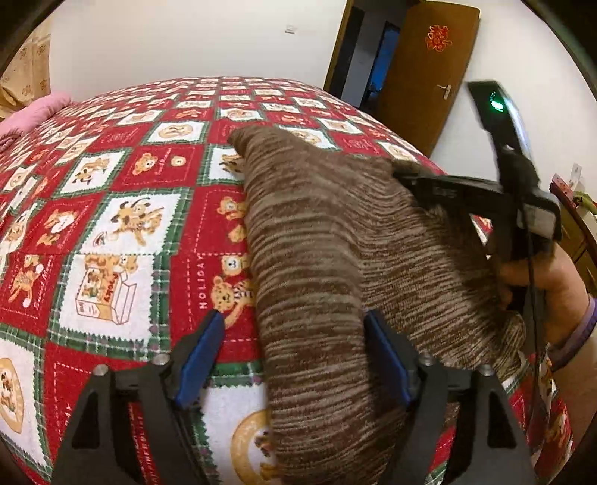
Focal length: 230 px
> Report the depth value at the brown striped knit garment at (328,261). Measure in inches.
about 4.3 inches
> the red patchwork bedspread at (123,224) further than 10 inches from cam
no
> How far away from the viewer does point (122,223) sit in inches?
about 5.8 inches
